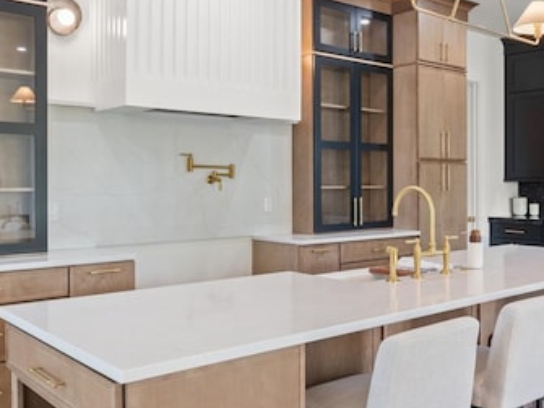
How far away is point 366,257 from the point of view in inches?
191

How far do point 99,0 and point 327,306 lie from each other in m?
2.75

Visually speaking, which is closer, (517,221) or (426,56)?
(426,56)

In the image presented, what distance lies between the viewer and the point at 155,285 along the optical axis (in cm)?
441

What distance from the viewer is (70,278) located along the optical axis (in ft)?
11.7

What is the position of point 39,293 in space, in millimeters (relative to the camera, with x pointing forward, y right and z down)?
(3471, -1143, 445)

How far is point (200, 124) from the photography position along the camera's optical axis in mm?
4633

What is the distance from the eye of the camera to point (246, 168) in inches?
192

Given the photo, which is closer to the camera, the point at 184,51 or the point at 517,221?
the point at 184,51

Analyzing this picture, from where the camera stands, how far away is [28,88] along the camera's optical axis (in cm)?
379

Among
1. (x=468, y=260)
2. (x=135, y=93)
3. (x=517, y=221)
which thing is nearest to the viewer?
(x=468, y=260)

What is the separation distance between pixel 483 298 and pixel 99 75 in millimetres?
2744

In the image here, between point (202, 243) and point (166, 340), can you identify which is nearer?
point (166, 340)

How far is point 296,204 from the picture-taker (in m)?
5.09

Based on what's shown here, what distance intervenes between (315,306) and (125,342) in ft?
2.14

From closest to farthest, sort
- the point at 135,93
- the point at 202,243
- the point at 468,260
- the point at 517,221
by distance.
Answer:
the point at 468,260, the point at 135,93, the point at 202,243, the point at 517,221

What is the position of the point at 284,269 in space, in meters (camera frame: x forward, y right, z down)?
(4.60, 0.10, 0.45)

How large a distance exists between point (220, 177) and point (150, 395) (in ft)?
10.6

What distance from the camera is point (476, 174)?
21.8 ft

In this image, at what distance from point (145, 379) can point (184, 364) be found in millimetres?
93

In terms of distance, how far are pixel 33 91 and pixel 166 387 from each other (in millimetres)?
2662

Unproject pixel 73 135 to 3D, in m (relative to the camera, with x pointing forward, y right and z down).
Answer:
(4.13, -1.17, -0.41)

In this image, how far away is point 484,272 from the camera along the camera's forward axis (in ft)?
9.24
